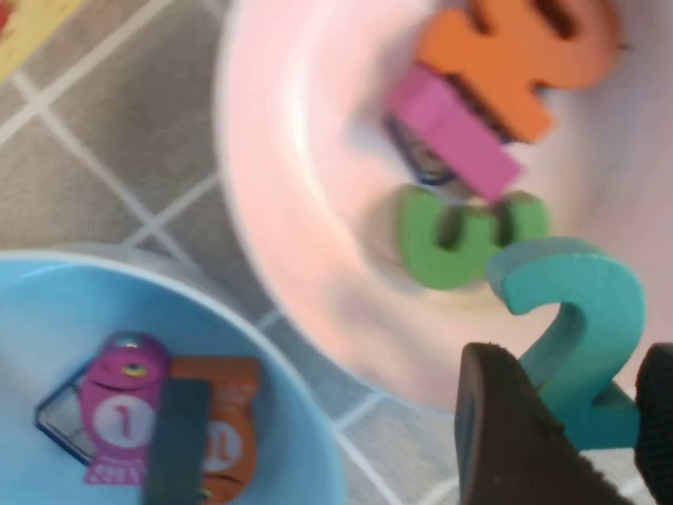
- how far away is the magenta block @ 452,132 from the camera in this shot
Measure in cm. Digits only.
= 15.3
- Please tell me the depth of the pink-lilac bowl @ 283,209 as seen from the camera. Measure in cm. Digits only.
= 14.9
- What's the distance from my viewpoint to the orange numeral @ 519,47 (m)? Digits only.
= 0.148
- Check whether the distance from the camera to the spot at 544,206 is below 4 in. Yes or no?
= No
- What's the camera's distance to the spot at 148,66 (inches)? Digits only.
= 6.3
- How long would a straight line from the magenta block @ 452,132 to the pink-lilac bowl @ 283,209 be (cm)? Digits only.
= 4.4
